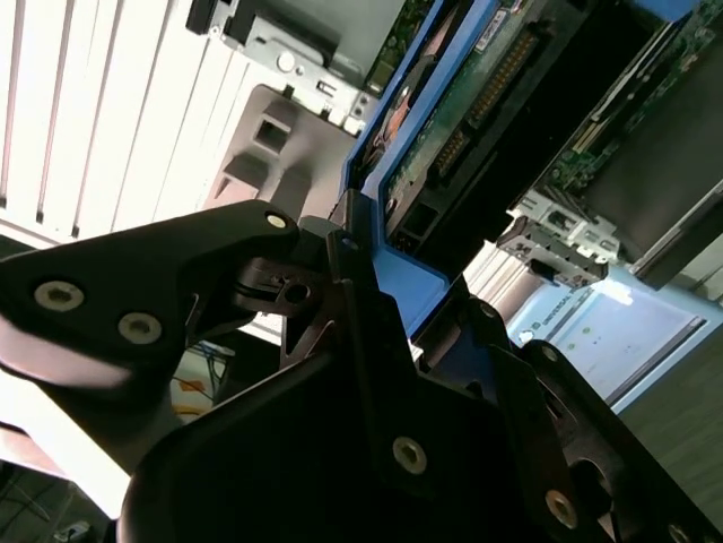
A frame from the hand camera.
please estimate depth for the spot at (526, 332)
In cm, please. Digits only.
51.8

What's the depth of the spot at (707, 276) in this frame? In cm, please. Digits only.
52.0

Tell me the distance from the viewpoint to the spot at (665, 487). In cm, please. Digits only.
8.9

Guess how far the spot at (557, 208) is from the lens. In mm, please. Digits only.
294

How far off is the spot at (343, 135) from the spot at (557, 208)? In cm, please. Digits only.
22.3

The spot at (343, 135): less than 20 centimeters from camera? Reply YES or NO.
NO.

